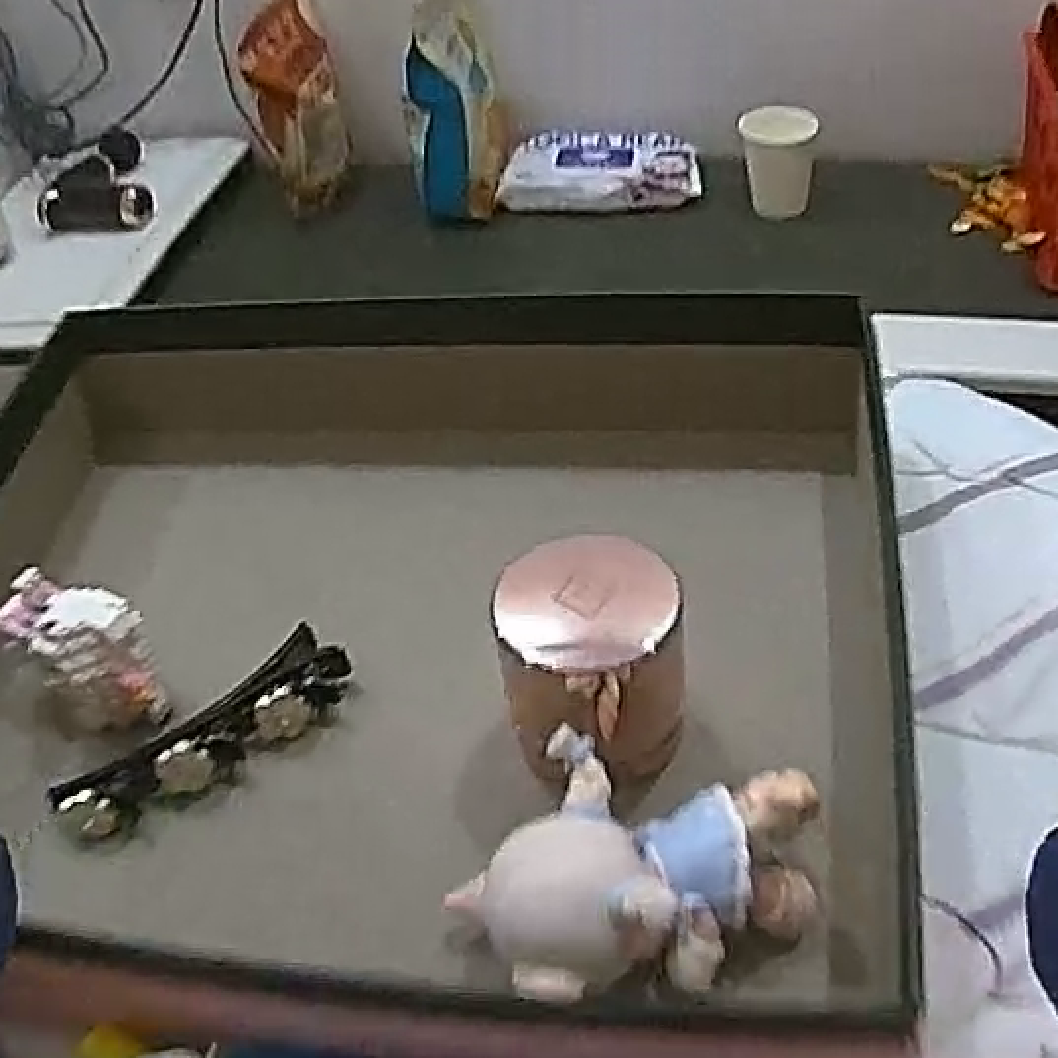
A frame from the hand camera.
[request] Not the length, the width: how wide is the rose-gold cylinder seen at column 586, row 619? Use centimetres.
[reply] Approx. 4.3 cm
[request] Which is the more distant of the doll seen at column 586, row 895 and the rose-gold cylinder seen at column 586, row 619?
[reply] The rose-gold cylinder
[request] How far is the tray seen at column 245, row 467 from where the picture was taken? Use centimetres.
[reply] Approx. 42.9 cm
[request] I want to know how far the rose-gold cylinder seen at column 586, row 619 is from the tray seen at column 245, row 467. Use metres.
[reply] Approx. 0.184 m
